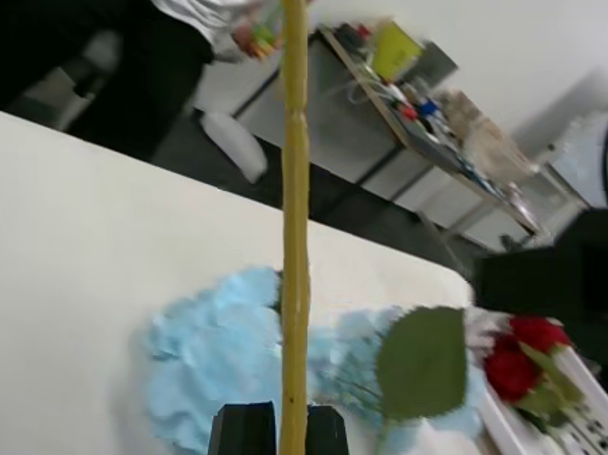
Using depth, how far is the rose @ (x=506, y=368) from the serrated green leaf @ (x=421, y=363)?
Answer:
roughly 38.7 centimeters
For my lab report, what is the width of the serrated green leaf @ (x=421, y=363)?
Answer:
roughly 7.5 centimeters
Work out how far the serrated green leaf @ (x=421, y=363) is from the camera's viewpoint.
Answer:
roughly 47.1 centimeters
Report the depth value at the red flower @ (x=541, y=334).
Answer:
roughly 77.2 centimeters
